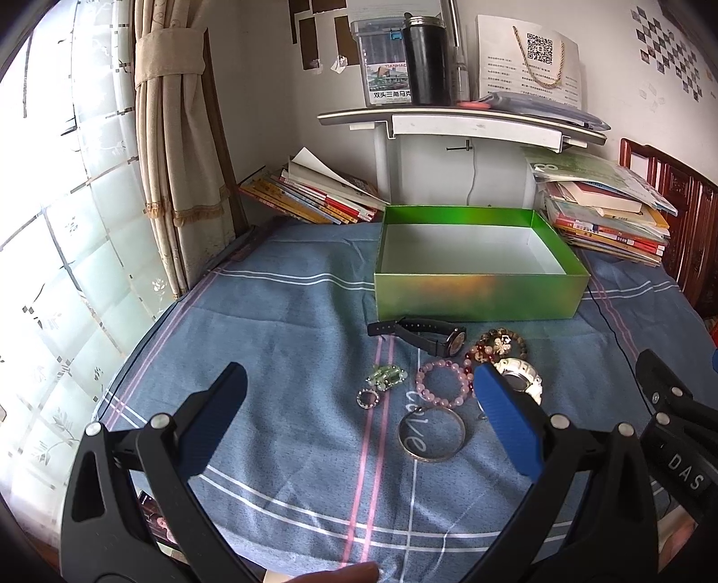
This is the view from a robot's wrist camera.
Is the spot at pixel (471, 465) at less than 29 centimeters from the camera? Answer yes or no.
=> Yes.
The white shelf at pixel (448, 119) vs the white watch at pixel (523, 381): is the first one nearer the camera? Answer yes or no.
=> No.
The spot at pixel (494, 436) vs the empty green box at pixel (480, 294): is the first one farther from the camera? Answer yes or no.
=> No.
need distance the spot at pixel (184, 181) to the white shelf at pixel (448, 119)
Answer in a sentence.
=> The estimated distance from the white shelf at pixel (448, 119) to the spot at pixel (184, 181) is 409 millimeters.
